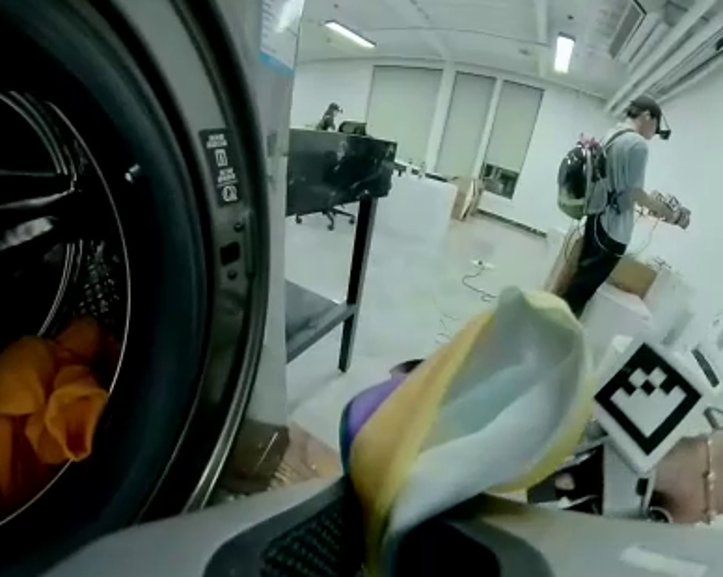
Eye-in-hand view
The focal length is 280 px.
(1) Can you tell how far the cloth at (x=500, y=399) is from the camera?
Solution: It's about 78 mm away.
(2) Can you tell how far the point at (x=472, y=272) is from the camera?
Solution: It's about 2364 mm away.
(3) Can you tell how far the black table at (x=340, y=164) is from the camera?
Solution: It's about 561 mm away.
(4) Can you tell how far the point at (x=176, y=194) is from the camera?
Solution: It's about 158 mm away.
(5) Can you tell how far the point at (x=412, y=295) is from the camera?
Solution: It's about 1844 mm away.
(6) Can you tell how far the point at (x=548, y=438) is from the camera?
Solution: It's about 68 mm away.
